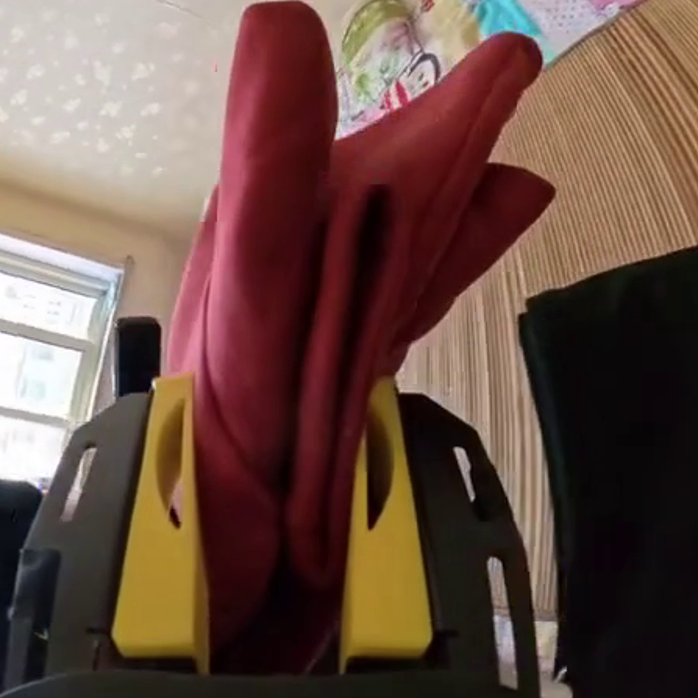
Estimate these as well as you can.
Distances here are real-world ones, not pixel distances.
what is distance between the spot at 56,202 and the spot at 425,41
228 centimeters
Find the distance between the spot at 164,231 and the camera.
255 centimeters
How far is it from the spot at 377,86 over to the spot at 181,33?
88 centimeters
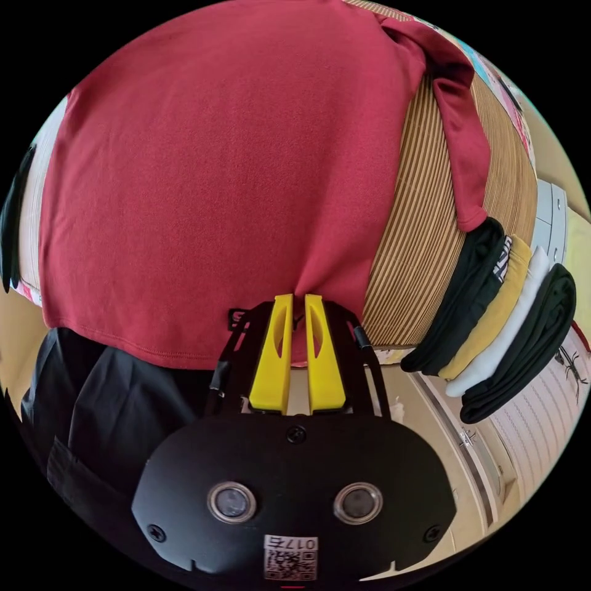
what is distance between the spot at 401,326 and the spot at 383,339
3 centimeters
Find the distance between the spot at 392,261 and the camera.
16 centimeters
How far is it from the spot at 415,324 over to the spot at 392,261?
12 centimeters
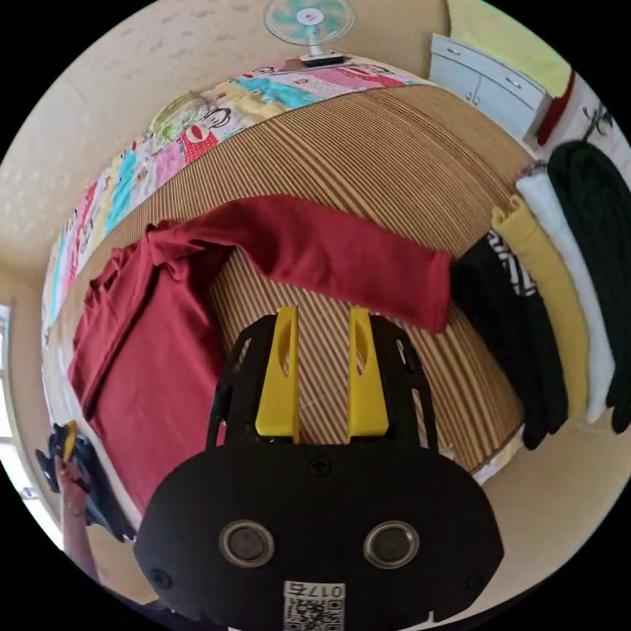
what is distance between the spot at 426,195 and the spot at 396,146
16 centimeters
Find the distance between the spot at 415,170 and the camera.
30 centimeters
How far is it from the spot at 330,307 over to the spot at 415,170?
33 centimeters
